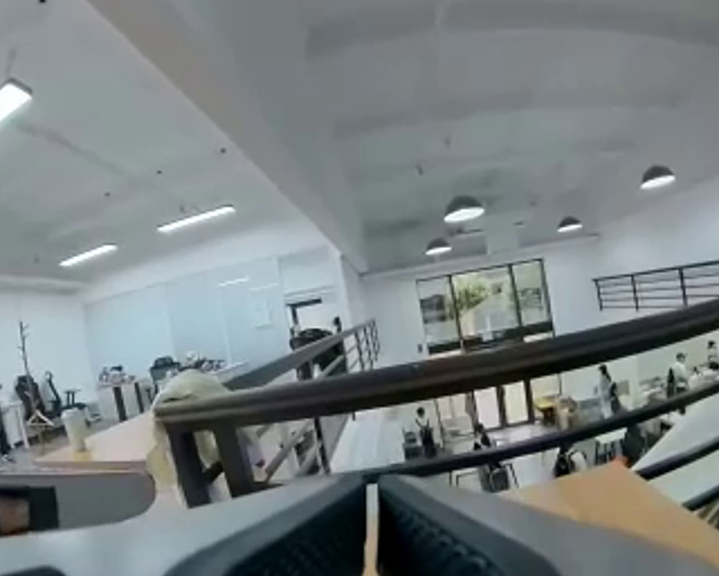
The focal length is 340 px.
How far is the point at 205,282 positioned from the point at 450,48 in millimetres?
4704

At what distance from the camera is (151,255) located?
561.9 cm

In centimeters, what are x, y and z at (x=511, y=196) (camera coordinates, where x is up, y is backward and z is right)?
(186.1, -637.1, 302.4)

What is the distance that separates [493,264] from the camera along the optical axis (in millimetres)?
6707

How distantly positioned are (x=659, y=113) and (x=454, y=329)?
17.128ft

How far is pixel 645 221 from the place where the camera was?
5.053 m

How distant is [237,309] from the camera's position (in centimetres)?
521.3

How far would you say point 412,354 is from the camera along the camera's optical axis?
21.757 ft

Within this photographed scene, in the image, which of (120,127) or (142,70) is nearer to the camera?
(142,70)

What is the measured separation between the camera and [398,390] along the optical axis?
67.7 centimetres

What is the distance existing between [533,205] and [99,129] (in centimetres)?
712.6

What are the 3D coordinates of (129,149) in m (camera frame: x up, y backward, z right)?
(1.751, -3.657, -2.858)

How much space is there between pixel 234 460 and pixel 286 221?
5115 millimetres

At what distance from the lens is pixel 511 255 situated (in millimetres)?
6661

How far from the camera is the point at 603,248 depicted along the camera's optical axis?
20.376 ft

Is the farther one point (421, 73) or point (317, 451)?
point (421, 73)

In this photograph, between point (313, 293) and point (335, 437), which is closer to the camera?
point (335, 437)

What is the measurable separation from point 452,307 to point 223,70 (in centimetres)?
612.1

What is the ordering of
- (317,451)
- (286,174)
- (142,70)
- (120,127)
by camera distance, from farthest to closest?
(120,127), (142,70), (286,174), (317,451)

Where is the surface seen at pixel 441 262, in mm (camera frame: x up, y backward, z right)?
(549, -6916, 1702)

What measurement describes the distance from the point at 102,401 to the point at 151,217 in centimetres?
314.4

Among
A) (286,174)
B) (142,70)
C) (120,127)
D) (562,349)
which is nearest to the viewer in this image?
(562,349)

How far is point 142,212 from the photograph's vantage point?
204.15 inches
